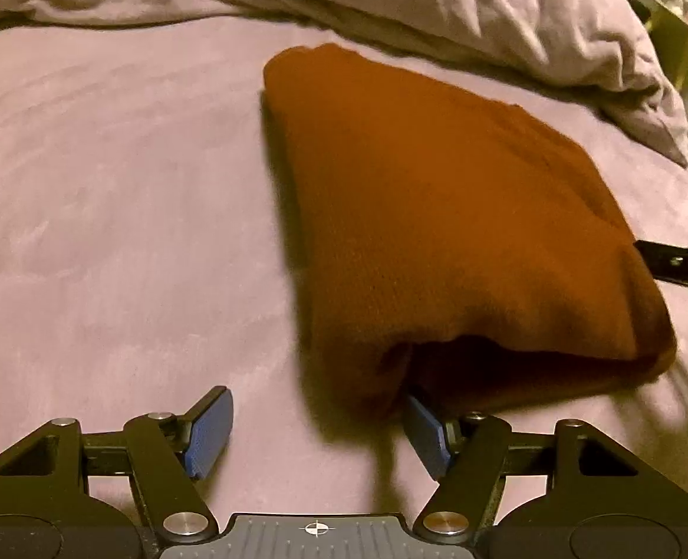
### Is point (499, 313) or point (165, 381) the nearer one?
The nearer one is point (499, 313).

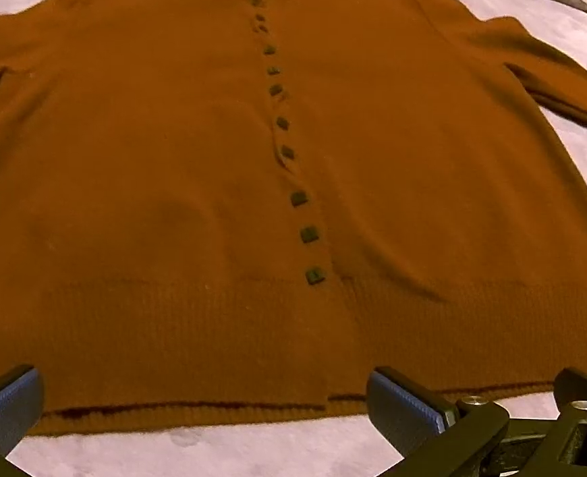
### Is point (15, 233) or point (51, 129) the nearer one?
The nearer one is point (15, 233).

